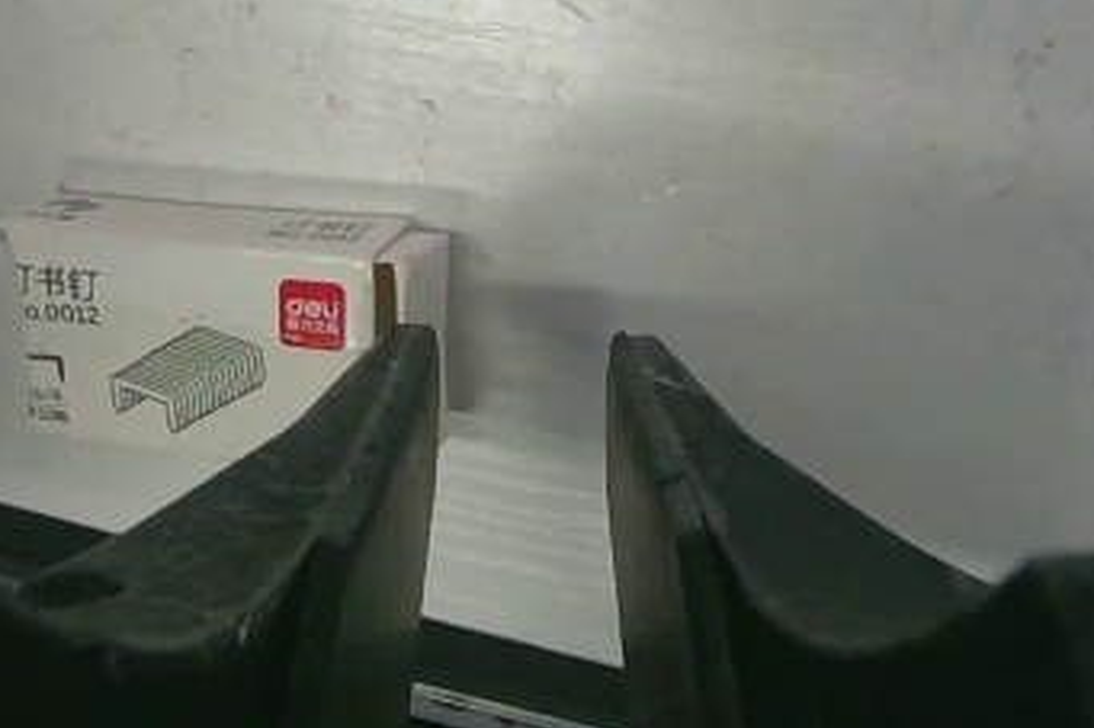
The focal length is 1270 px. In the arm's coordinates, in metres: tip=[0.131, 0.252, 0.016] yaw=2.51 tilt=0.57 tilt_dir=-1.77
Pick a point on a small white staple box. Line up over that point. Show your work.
Small white staple box: at (184, 322)
Spot straight below the gripper: (552, 303)
Gap right in the picture ≈ -0.042 m
Gap up in the picture ≈ 0.000 m
Picture right, in the arm's axes = (cos(yaw), sin(yaw)) = (cos(2.51), sin(2.51)) = (-0.807, 0.590)
Picture up, in the arm's axes = (-sin(yaw), cos(yaw)) = (-0.590, -0.807)
Move = gap right · picture right + gap up · picture up = -0.042 · (-0.807, 0.590) + 0.000 · (-0.590, -0.807) = (0.034, -0.025) m
Goal = tip + move = (0.131, 0.252) + (0.034, -0.025) = (0.165, 0.227) m
Length of the move = √(0.034² + (-0.025)²) = 0.042 m
Lined up before the move (within 0.02 m)? 0.042 ≥ 0.02, so no
